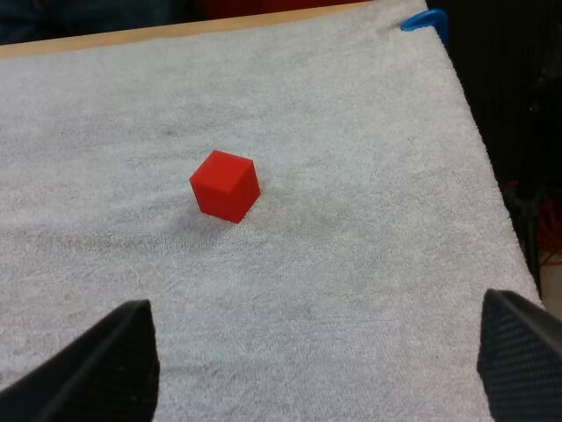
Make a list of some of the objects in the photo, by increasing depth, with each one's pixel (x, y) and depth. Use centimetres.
white towel: [372, 244], 41.5 cm
red cube: [226, 185], 42.1 cm
blue plastic clamp: [438, 18], 61.2 cm

